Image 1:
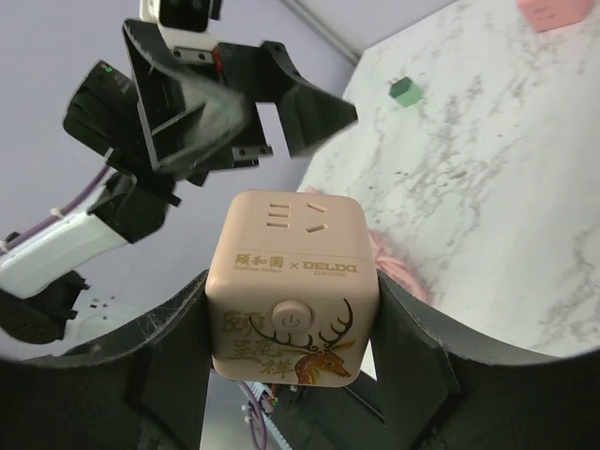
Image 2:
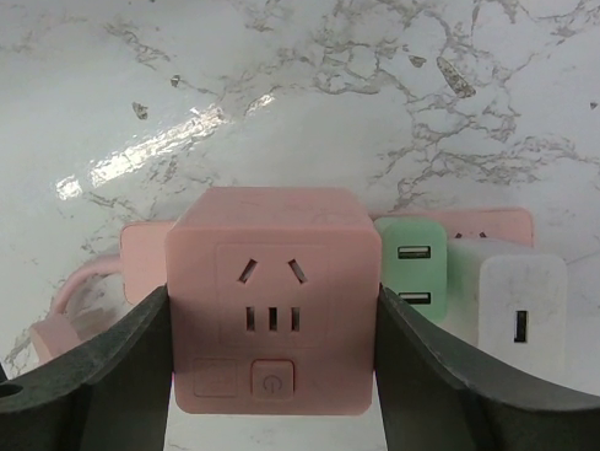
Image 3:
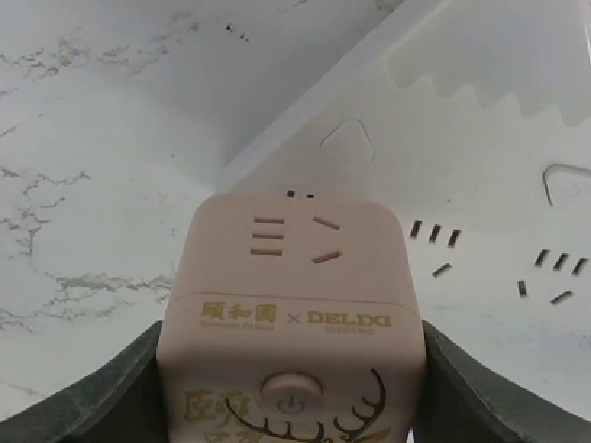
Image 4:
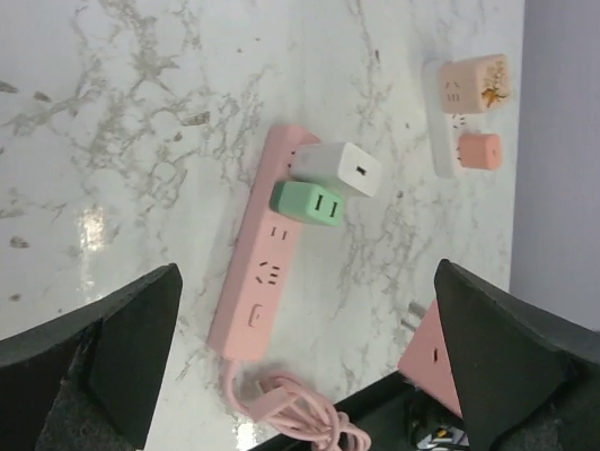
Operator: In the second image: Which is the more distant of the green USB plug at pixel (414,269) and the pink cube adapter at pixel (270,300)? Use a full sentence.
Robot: For the green USB plug at pixel (414,269) versus the pink cube adapter at pixel (270,300), the deeper object is the green USB plug.
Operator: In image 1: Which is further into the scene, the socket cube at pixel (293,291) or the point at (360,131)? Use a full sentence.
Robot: As for the socket cube at pixel (293,291) and the point at (360,131), the farther away is the point at (360,131).
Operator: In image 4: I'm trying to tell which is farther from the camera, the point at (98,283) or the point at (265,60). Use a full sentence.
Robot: Of the point at (98,283) and the point at (265,60), the one sitting further away is the point at (265,60).
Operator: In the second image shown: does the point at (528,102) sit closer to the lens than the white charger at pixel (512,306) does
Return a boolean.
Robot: False
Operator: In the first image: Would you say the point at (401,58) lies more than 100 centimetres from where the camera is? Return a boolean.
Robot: False
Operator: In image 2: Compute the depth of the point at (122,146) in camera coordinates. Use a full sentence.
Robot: The estimated depth of the point at (122,146) from the camera is 26.1 centimetres.
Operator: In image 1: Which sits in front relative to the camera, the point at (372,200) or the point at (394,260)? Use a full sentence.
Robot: From the camera's viewpoint, the closer of the point at (372,200) and the point at (394,260) is the point at (394,260).
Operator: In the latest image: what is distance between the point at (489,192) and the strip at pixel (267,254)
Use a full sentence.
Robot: A straight line from the point at (489,192) to the strip at pixel (267,254) would be 48.3 centimetres long.
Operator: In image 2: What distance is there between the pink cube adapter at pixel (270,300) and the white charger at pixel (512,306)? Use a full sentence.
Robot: The distance from the pink cube adapter at pixel (270,300) to the white charger at pixel (512,306) is 9.5 centimetres.
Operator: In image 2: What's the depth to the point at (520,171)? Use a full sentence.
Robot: The range from the camera to the point at (520,171) is 25.4 centimetres.
